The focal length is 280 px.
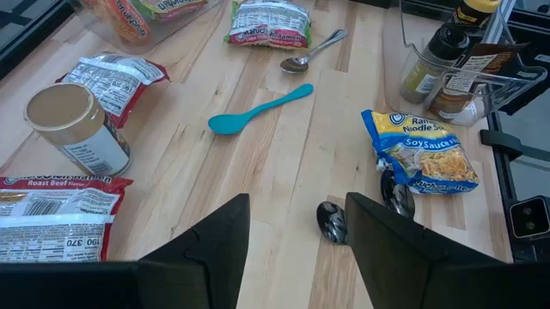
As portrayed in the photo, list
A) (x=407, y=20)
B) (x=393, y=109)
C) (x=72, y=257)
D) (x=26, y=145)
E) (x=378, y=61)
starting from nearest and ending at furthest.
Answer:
(x=72, y=257) → (x=26, y=145) → (x=393, y=109) → (x=378, y=61) → (x=407, y=20)

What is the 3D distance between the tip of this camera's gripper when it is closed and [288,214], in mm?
233

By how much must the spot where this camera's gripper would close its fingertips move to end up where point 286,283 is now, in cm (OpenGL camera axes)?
(0.1, -11.7, -18.9)

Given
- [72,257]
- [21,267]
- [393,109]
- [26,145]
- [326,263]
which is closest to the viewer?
[21,267]

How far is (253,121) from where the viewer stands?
40.1 cm

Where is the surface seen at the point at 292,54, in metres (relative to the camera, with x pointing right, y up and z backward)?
(0.027, 0.177, -0.477)

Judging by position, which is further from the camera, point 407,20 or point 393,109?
point 407,20

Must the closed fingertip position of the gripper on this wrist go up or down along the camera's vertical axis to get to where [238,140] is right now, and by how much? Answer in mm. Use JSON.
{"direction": "up", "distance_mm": 43}

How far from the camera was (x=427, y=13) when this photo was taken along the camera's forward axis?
0.570 m

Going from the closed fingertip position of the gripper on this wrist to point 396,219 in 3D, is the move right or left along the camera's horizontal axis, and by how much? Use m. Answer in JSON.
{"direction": "right", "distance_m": 0.025}

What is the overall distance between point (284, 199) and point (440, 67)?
0.266m

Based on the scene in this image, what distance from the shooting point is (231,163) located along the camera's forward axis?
1.197 feet

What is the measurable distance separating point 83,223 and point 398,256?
30.0cm

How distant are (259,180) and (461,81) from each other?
30.0cm

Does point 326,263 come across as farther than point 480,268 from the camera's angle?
Yes

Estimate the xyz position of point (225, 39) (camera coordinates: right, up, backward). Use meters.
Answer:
(-0.084, 0.194, -0.453)

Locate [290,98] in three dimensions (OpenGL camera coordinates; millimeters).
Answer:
(22, 90, -424)

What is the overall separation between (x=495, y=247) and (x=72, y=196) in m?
0.489

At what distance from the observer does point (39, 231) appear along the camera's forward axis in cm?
26.0

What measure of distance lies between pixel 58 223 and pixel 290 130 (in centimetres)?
28.5

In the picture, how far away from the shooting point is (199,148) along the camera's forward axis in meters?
0.372

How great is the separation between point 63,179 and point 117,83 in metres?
0.128

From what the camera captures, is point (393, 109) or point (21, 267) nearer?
point (21, 267)

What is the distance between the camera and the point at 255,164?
367 millimetres

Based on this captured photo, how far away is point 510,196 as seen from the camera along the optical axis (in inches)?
14.80

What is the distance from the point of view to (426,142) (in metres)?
0.353

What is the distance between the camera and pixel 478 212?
1.176 feet
